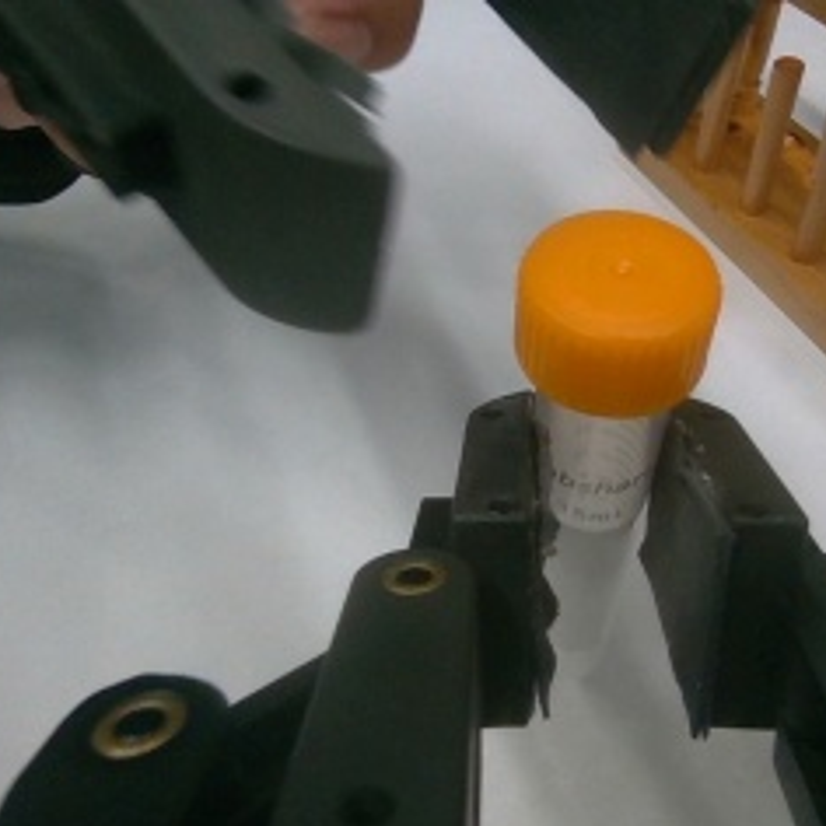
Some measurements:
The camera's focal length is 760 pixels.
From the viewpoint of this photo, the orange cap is 0.06 m away.
